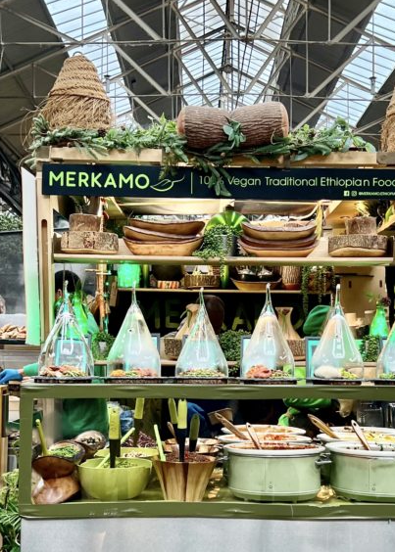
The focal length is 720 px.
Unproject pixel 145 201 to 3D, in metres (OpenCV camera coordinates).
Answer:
(-0.28, -0.40, 3.98)

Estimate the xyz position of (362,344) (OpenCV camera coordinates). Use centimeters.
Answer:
(92, 38, 395)

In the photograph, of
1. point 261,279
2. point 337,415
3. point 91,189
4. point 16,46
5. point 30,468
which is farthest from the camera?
point 16,46

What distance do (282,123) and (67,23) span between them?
9.76 meters

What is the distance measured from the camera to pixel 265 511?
2.58 metres

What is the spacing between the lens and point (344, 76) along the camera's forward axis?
1447 centimetres

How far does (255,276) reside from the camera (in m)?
5.11

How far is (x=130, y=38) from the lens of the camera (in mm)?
13762

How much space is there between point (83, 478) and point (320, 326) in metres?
2.28

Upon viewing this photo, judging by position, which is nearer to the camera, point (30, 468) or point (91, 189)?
point (30, 468)

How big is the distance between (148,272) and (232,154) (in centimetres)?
192

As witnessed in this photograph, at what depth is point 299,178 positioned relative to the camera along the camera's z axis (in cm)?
348

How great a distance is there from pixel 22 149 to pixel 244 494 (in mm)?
15723

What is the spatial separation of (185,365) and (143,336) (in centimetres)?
22

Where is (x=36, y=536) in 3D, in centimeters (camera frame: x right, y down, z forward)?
(-58, 94, 260)

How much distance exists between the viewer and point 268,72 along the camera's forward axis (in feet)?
57.0

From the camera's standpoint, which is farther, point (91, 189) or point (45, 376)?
point (91, 189)

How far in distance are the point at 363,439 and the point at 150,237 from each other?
1.61m

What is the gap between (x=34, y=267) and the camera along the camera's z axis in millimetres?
3650

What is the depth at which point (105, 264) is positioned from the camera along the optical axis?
4603mm

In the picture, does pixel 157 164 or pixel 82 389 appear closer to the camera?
pixel 82 389

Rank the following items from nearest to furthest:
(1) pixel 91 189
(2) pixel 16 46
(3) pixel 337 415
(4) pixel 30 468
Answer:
(4) pixel 30 468 → (1) pixel 91 189 → (3) pixel 337 415 → (2) pixel 16 46

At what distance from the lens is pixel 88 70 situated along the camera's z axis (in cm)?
397
